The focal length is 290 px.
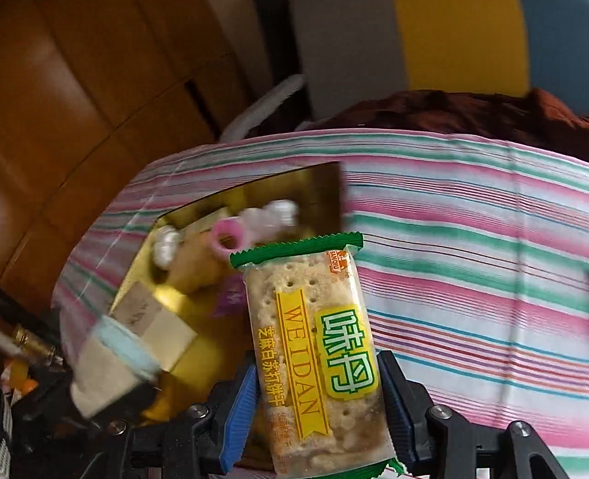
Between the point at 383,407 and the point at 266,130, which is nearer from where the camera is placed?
the point at 383,407

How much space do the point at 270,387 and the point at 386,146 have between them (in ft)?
1.204

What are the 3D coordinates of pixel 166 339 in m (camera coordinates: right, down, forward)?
(-0.122, 0.090, 0.236)

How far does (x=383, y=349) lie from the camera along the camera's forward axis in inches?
7.66

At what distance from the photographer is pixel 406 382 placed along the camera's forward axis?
8.1cm

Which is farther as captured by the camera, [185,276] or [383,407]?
[185,276]

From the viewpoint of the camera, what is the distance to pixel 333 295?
0.355 feet

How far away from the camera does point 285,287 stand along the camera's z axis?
0.112 meters

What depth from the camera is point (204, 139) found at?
1192 mm

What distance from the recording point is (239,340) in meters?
0.249

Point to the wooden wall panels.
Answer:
(47, 96)

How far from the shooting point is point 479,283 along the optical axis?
0.650ft

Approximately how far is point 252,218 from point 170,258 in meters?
0.145

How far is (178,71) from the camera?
1.002 metres

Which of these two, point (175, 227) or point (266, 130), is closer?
point (175, 227)

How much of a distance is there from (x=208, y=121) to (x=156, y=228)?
0.996 m

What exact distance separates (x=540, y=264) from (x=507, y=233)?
0.046 m

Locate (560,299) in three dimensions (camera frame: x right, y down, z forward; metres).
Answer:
(0.223, 0.041, 0.157)
